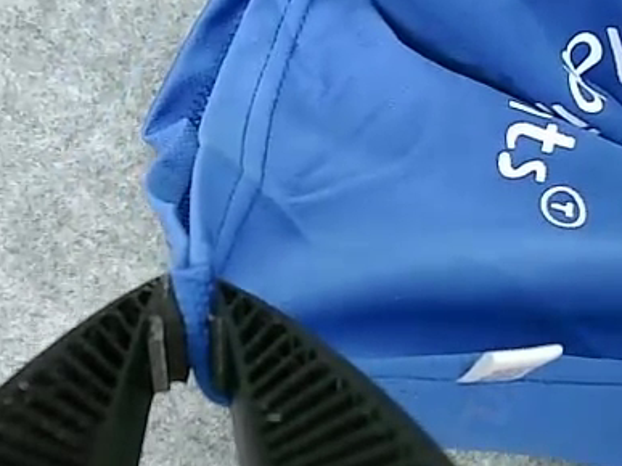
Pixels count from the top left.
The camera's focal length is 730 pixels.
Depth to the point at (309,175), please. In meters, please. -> 0.197
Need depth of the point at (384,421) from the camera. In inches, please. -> 3.8
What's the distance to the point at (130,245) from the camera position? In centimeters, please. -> 22.7
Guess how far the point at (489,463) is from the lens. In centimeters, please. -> 26.1
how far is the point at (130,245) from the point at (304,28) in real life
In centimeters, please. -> 8.7
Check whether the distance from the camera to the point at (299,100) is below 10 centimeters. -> no
